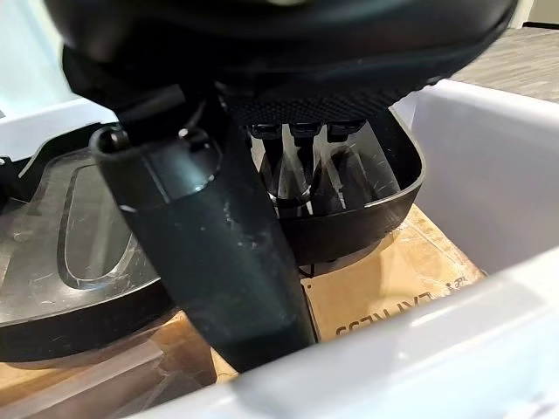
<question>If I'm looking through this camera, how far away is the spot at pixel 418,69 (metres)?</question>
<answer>0.056m</answer>
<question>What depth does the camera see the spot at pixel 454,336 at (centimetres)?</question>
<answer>10.8cm</answer>
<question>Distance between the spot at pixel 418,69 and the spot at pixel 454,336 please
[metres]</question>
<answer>0.105m</answer>
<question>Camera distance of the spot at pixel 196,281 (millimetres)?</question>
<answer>62mm</answer>
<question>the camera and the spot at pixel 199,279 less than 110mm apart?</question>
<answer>yes</answer>
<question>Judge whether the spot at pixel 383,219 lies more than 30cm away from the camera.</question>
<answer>no</answer>
